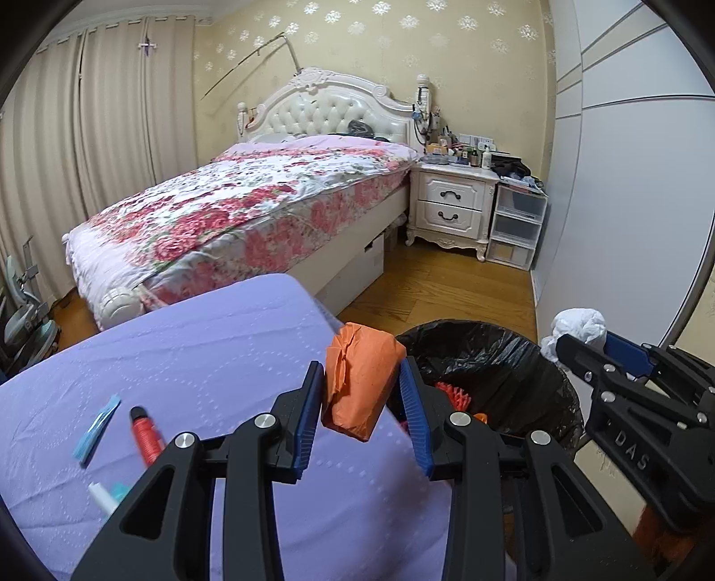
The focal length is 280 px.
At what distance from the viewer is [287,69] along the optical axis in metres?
1.745

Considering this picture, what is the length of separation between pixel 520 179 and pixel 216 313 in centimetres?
164.8

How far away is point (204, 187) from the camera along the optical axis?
0.876 metres

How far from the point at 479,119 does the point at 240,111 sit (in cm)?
223.1

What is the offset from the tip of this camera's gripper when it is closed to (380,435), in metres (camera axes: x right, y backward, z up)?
(0.013, -0.042, -0.059)

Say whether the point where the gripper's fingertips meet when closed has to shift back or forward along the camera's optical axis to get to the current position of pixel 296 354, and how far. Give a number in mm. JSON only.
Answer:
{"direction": "forward", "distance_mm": 106}

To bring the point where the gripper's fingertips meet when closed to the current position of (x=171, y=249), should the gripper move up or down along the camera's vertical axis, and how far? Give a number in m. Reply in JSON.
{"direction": "up", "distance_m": 0.141}

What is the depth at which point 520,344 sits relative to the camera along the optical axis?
336 millimetres

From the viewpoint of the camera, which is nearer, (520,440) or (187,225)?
(520,440)

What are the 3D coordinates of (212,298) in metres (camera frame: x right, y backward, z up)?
(-0.189, -0.314, 0.002)

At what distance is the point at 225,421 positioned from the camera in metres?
0.180

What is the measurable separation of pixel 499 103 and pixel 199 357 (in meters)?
2.111

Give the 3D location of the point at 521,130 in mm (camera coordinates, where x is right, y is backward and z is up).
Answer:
(1101, -1375, 1166)

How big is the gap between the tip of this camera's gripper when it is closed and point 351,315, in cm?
112.0

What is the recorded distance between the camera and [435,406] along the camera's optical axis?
3.23 inches

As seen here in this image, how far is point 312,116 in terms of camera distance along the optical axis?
185.0 centimetres

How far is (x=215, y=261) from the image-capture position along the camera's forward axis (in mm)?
536

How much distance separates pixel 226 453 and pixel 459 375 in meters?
0.349

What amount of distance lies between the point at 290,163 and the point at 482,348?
1.227 meters

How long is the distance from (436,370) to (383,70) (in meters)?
2.155

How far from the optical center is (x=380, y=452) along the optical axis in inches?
6.39

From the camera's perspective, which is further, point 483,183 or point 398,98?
point 398,98

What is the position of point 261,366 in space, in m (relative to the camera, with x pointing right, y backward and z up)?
(-0.088, -0.226, -0.058)

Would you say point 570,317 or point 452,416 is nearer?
point 452,416

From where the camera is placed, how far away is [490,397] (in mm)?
344

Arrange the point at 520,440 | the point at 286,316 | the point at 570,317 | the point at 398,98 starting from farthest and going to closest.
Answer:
the point at 398,98 → the point at 286,316 → the point at 570,317 → the point at 520,440

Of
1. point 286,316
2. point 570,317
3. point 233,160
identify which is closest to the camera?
point 570,317
